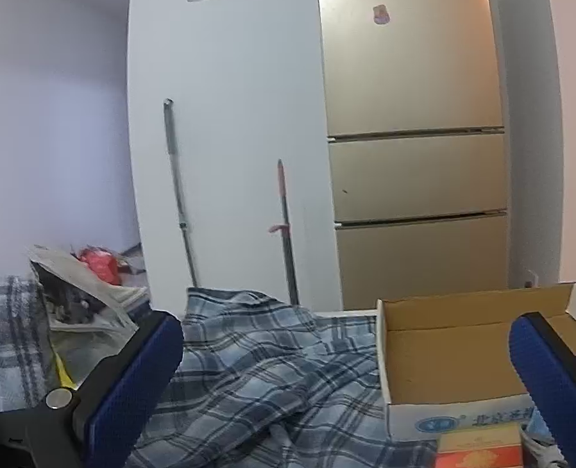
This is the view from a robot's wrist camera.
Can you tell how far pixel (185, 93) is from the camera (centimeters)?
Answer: 160.4 centimeters
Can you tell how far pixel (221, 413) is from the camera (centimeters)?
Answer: 28.8 centimeters
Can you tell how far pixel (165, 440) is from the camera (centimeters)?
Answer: 26.0 centimeters
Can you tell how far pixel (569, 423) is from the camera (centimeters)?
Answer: 6.3 centimeters
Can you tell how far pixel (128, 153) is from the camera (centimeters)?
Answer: 357.5 centimeters
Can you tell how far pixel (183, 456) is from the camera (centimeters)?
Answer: 23.9 centimeters
